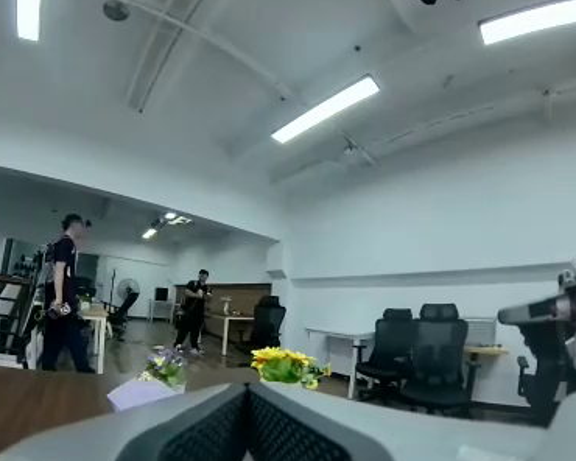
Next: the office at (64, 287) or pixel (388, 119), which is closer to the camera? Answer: the office at (64, 287)
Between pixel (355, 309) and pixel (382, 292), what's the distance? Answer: roughly 0.43 m
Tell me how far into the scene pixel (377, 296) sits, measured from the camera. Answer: roughly 2.95 m
